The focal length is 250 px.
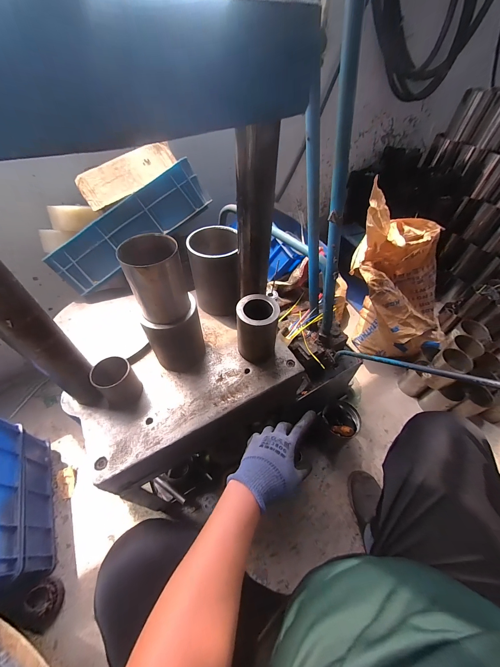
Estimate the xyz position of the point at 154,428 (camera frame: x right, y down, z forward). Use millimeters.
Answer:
(-186, 185, 493)

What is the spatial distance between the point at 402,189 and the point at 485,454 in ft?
4.354

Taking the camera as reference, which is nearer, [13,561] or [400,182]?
[13,561]

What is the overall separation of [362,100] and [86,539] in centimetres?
181.8

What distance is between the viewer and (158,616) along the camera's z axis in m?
0.287

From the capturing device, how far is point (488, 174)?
1.098 metres

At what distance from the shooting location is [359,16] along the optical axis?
33.7 cm

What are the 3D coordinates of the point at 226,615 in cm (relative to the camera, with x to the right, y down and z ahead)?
(-2.6, 31.8, 28.4)

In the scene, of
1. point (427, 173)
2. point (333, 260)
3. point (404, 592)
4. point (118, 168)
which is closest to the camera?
point (404, 592)

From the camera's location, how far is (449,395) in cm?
90.6

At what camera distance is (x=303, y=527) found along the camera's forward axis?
2.438 ft

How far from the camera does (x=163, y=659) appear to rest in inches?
9.97

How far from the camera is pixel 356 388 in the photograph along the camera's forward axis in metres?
1.046

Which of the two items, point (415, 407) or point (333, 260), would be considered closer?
point (333, 260)

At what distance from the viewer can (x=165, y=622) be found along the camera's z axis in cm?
27.8

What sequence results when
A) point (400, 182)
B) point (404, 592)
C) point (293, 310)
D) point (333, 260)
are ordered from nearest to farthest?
point (404, 592) → point (333, 260) → point (293, 310) → point (400, 182)

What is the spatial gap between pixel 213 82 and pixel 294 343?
0.577 m

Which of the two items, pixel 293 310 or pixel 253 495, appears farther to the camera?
pixel 293 310

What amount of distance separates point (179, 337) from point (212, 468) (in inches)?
19.61

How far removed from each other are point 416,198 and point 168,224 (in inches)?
47.59

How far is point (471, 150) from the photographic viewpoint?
1117 mm

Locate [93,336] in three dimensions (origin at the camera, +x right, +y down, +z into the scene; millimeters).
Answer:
(-409, 9, 659)

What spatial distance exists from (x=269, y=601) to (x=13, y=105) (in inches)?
33.11
